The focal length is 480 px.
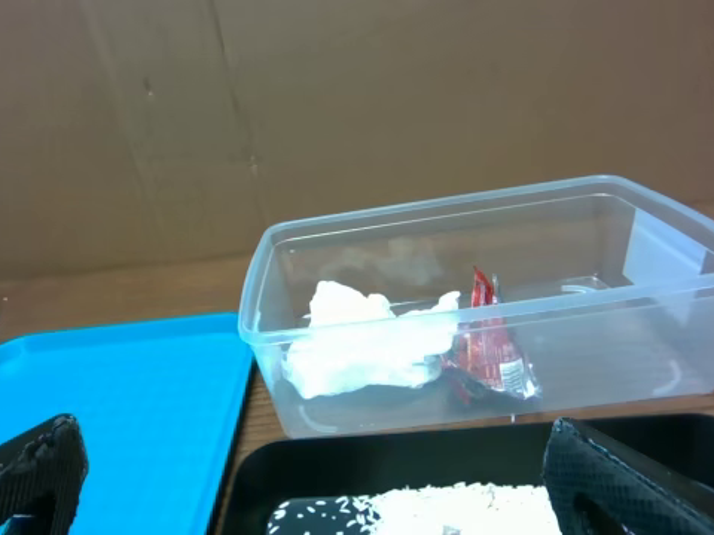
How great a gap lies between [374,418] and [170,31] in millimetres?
467

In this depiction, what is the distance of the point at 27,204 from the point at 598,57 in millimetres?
725

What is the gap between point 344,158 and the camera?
23.09 inches

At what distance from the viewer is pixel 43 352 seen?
0.48 m

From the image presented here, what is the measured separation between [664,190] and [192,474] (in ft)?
1.97

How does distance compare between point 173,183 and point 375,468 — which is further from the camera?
point 173,183

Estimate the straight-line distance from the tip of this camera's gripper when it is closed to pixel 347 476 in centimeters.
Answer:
21.3

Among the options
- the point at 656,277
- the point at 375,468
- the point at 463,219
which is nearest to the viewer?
the point at 375,468

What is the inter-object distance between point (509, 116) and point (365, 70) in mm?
172

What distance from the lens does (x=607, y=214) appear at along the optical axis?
0.44 m

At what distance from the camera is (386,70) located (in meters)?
0.54

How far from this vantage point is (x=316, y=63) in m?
0.54

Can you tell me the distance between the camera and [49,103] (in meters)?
0.56

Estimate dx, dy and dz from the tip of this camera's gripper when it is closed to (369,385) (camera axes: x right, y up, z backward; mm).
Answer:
(16, -40, -214)

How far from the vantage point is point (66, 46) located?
0.53m

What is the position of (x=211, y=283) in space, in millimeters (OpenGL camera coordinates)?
(-180, -19, -586)

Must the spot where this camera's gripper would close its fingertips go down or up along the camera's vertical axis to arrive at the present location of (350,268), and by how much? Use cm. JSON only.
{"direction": "up", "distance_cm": 3.4}

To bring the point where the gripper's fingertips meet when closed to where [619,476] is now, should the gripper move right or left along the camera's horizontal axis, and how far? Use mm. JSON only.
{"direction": "right", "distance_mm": 49}

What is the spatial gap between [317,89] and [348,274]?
22.8 cm

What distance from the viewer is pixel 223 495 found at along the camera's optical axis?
0.991ft

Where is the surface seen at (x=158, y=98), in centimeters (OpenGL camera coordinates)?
(-23.6, 20.1, -55.2)

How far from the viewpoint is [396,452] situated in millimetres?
283

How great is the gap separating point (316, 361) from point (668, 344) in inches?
8.32

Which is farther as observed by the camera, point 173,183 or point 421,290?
point 173,183

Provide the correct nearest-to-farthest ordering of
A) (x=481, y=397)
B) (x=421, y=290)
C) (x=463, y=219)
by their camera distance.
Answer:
(x=481, y=397) → (x=463, y=219) → (x=421, y=290)

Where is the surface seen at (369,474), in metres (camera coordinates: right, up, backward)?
(0.007, -0.123, -0.287)
